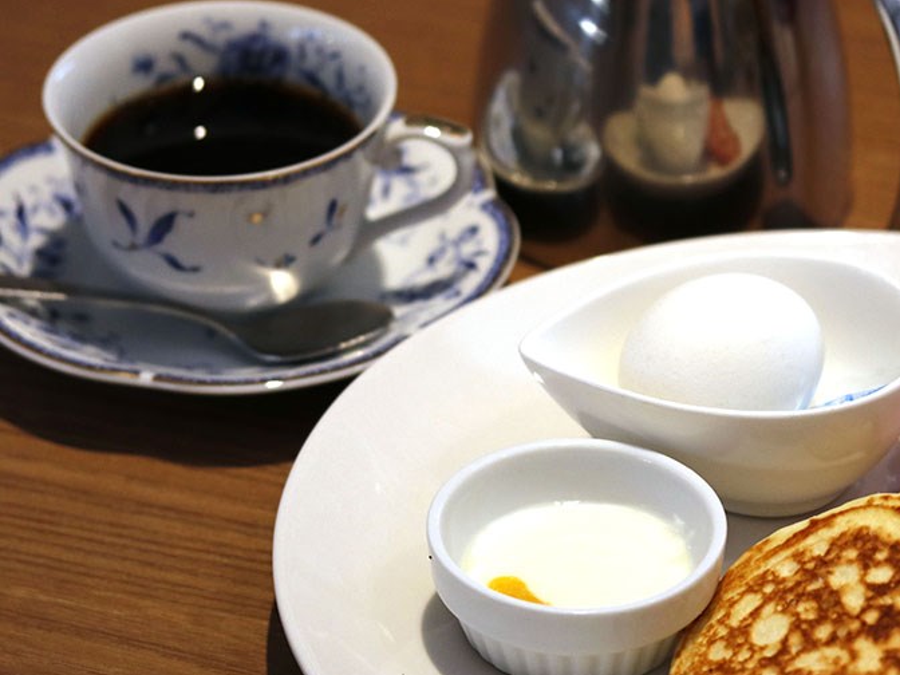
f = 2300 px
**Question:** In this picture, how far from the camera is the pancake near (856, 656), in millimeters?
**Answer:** Looks like 537 millimeters.

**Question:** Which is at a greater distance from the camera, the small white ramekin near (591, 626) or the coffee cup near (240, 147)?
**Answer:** The coffee cup is the more distant one.

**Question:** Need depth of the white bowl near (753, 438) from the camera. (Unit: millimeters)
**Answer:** 592 millimeters or so.

